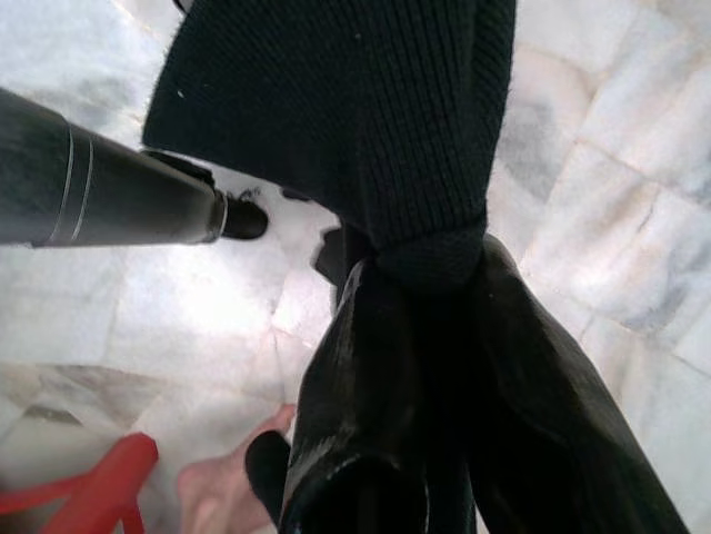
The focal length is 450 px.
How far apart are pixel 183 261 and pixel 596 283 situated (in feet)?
2.532

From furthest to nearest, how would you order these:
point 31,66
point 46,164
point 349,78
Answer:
point 31,66 > point 46,164 > point 349,78

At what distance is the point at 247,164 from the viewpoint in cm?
9.1

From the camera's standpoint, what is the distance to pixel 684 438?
91.3cm

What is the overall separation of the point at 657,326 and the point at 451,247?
101.2 centimetres

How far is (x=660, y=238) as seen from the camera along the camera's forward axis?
865 mm

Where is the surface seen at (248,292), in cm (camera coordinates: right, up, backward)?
(-19.4, -5.5, -81.3)

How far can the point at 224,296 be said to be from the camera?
812 mm

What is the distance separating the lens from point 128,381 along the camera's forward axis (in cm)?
82.6

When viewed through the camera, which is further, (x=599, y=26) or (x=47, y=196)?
(x=599, y=26)

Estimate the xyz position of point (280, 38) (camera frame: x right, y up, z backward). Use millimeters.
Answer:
(-12, 35, -70)

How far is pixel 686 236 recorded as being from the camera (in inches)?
34.20

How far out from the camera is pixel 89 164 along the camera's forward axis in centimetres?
26.0

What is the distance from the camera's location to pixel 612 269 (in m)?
0.863

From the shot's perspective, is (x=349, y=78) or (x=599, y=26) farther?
(x=599, y=26)

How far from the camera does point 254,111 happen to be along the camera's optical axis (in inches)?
3.14

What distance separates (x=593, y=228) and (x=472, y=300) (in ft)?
2.962

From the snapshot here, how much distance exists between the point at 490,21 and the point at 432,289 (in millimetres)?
37

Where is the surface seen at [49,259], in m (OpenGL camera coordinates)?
(-0.539, 0.003, -0.787)

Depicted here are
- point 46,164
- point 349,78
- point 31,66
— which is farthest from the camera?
point 31,66

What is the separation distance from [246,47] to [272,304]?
2.513 ft

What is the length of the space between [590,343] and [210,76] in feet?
3.121

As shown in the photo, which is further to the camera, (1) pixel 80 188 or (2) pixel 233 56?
(1) pixel 80 188
